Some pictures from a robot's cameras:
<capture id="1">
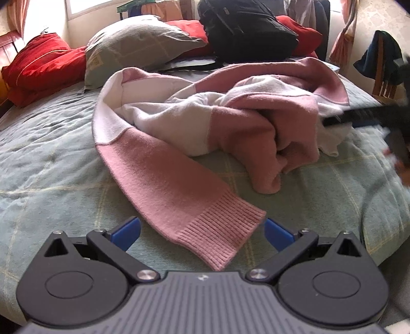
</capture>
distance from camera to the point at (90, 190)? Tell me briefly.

About 21.7 centimeters.

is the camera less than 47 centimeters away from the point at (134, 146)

Yes

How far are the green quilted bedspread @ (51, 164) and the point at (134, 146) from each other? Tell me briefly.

Just about 17.7 centimeters.

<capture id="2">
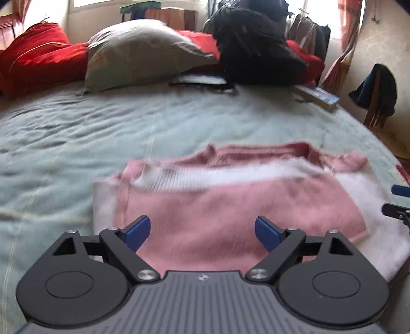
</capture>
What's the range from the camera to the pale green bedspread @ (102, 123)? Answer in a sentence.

Its depth is about 24.9 centimeters.

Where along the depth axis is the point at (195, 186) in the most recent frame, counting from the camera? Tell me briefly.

Roughly 18.4 centimeters.

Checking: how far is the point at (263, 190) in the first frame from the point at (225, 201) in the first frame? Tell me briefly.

4.7 centimeters

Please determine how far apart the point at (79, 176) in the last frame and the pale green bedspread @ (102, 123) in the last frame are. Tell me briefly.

Around 10.9 centimeters.

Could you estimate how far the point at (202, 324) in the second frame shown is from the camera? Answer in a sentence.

I'd estimate 3.8 centimeters.

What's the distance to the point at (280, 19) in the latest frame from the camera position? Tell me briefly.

About 51.2 centimeters from the camera.

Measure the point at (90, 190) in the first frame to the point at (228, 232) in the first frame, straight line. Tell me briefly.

Approximately 18.0 centimeters.

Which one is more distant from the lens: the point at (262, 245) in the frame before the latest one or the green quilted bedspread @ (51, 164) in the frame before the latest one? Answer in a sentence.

The green quilted bedspread @ (51, 164) in the frame before the latest one is the more distant one.

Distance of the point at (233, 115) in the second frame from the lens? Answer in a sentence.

I'd say 31.3 centimeters.

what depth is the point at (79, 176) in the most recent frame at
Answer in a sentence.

I'd estimate 17.3 centimeters.

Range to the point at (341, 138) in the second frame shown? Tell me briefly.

Roughly 34.7 centimeters from the viewpoint.

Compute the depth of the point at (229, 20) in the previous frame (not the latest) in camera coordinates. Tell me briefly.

48.7 centimeters, roughly.

